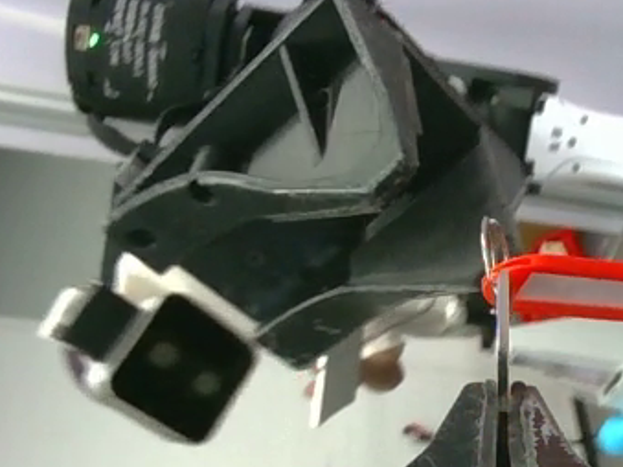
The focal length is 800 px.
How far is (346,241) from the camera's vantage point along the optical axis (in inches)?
9.61

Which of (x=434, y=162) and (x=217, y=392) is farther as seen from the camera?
(x=217, y=392)

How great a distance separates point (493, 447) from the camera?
4.03 inches

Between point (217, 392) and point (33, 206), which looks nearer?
point (217, 392)

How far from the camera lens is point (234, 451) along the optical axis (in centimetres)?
278.1

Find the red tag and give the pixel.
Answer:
[601,289]

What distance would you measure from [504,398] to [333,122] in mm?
95

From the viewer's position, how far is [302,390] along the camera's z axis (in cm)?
294.9

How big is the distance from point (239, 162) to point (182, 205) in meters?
0.02

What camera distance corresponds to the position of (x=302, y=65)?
21.6 centimetres

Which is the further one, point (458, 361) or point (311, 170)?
point (458, 361)

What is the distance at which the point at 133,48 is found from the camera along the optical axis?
316 mm

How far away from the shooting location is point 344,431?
284.1 centimetres

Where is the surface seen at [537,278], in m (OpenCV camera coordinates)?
(0.042, 0.008, 0.144)

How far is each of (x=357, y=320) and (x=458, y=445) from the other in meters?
0.15

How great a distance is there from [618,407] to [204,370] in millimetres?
721

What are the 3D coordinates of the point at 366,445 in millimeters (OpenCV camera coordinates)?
(191, 745, 2801)

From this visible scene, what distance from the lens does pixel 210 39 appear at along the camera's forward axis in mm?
315
